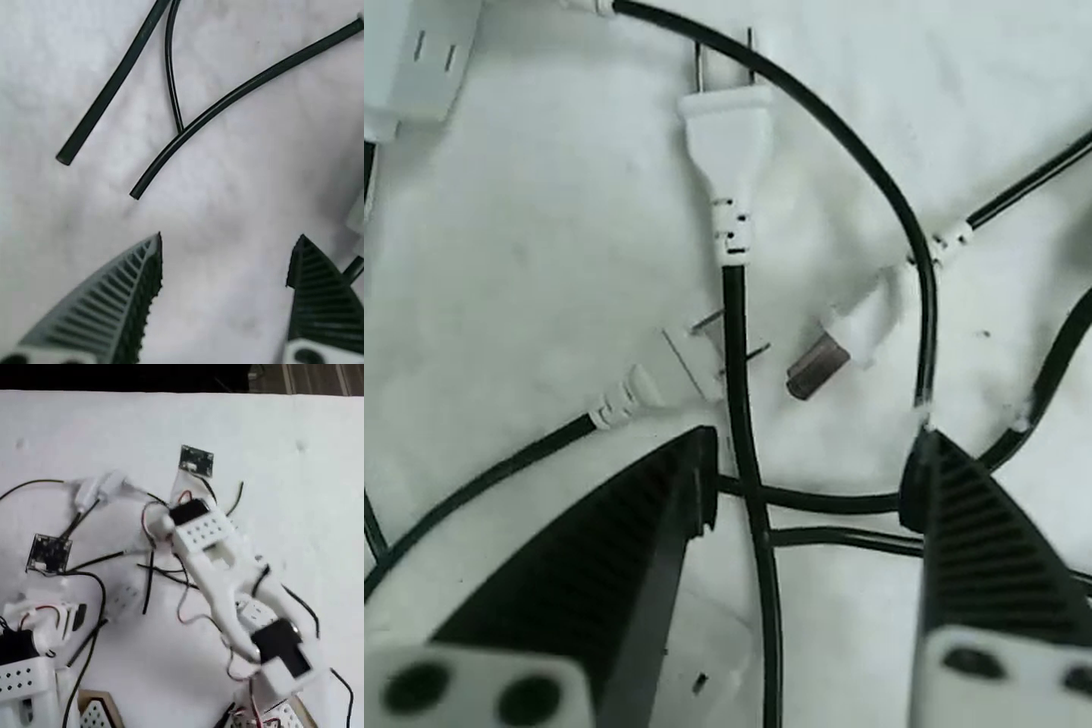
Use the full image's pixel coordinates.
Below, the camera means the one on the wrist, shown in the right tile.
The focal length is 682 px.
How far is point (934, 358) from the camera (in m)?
0.16
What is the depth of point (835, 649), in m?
0.18
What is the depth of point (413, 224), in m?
0.19
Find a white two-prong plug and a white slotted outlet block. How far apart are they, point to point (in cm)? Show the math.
White two-prong plug: at (727, 145), depth ≈ 15.4 cm
White slotted outlet block: at (367, 62), depth ≈ 15.5 cm
Gap in the image plane ≈ 8.3 cm
Depth gap = 15.5 - 15.4 = 0.1 cm
Distance = √(gap in the image plane² + depth gap²) = √(8.3² + 0.1²) = 8.3 cm
